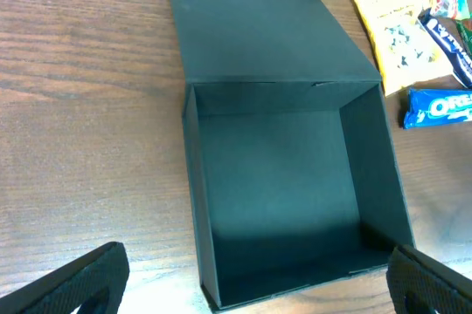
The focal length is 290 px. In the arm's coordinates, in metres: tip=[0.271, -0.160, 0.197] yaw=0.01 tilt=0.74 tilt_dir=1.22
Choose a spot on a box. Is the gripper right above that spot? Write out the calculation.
Box: at (280, 184)
Spot straight below the gripper: (191, 233)
Offset right in the image ≈ 0.097 m
Offset up in the image ≈ 0.055 m
Image right, in the arm's axes = (cos(yaw), sin(yaw)) = (cos(0.01), sin(0.01)) = (1.000, 0.010)
Image up, in the arm's axes = (-sin(yaw), cos(yaw)) = (-0.010, 1.000)
Move = offset right × image right + offset up × image up = 0.097 × (1.000, 0.010) + 0.055 × (-0.010, 1.000) = (0.096, 0.056) m
New position = tip + move = (0.271, -0.160) + (0.096, 0.056) = (0.367, -0.104) m
Distance to move = √(0.096² + 0.056²) = 0.111 m
Lined up (within 0.02 m)? 0.111 ≥ 0.02, so no
